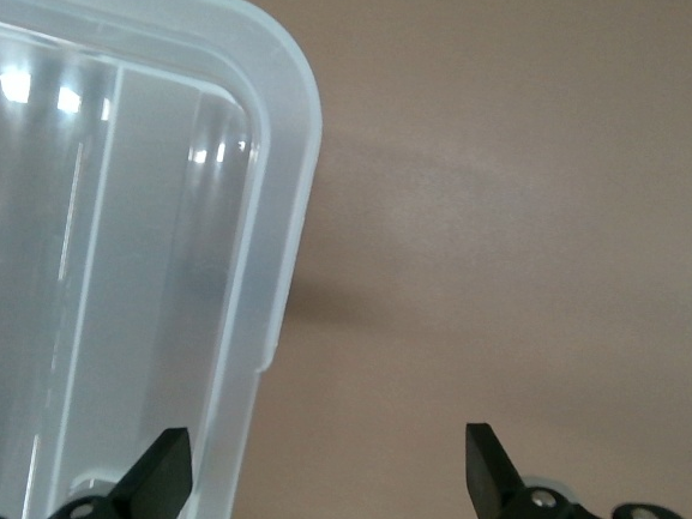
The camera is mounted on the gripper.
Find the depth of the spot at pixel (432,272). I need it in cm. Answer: 33 centimeters
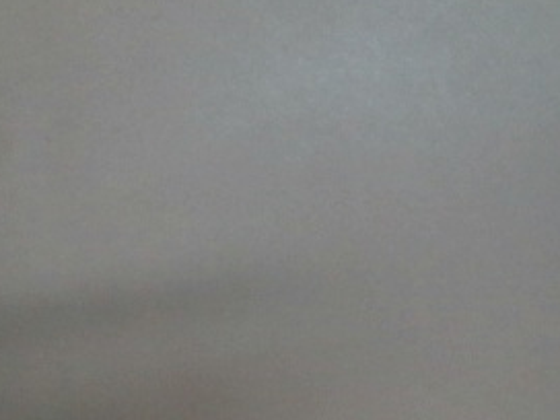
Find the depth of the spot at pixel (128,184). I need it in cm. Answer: 60 centimeters
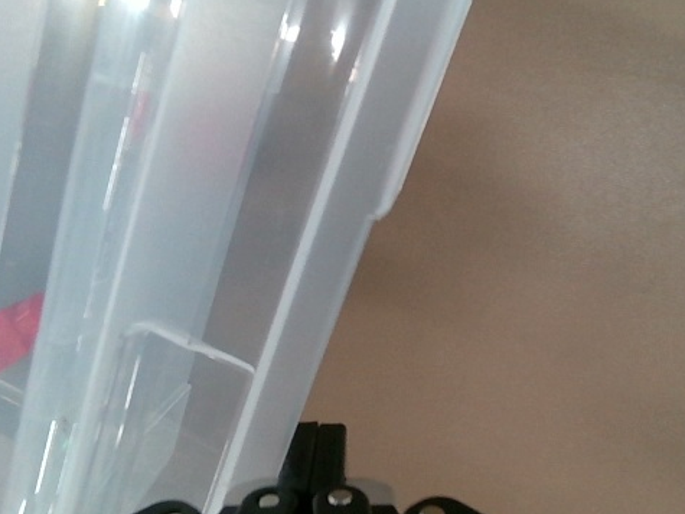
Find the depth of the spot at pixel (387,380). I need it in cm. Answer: 32 centimeters
